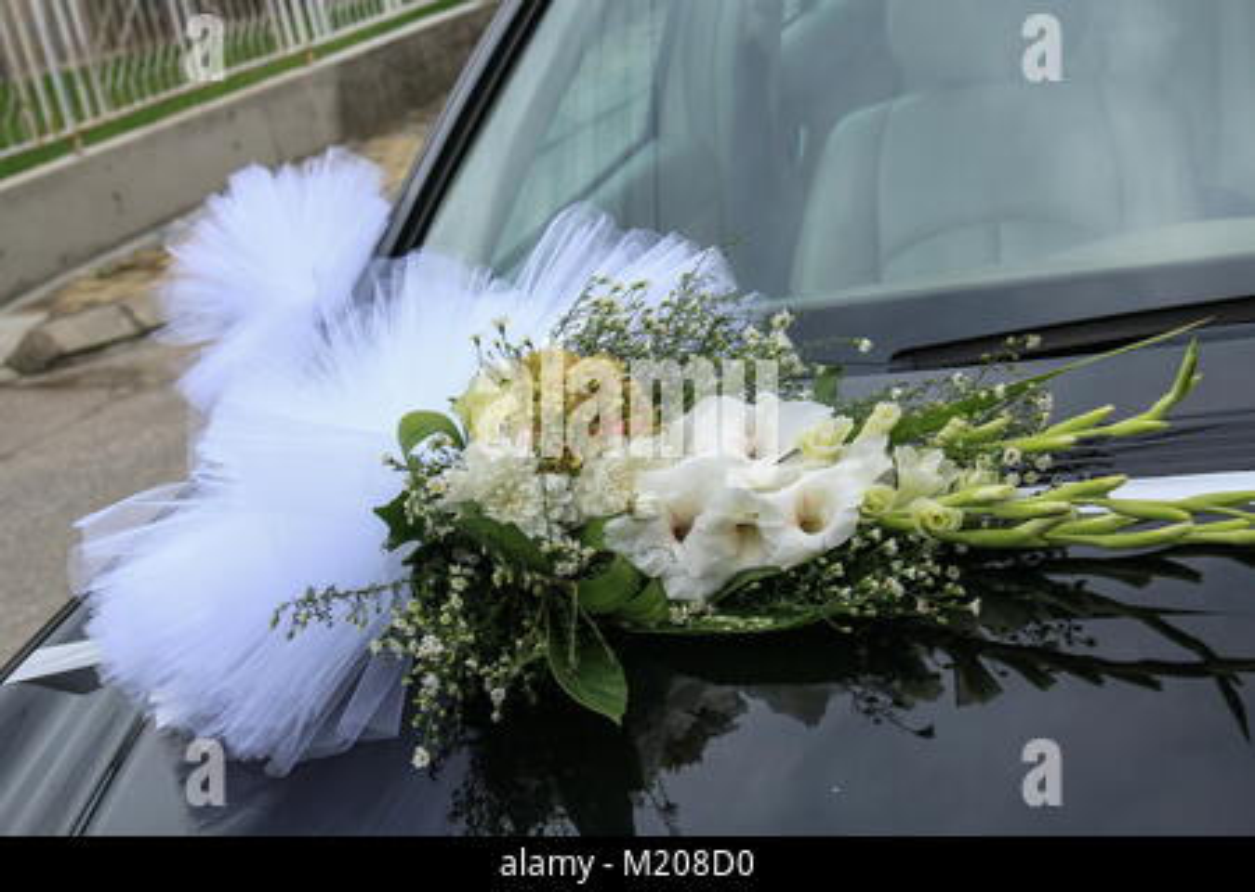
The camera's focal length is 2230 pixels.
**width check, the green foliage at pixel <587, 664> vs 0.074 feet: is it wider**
Yes

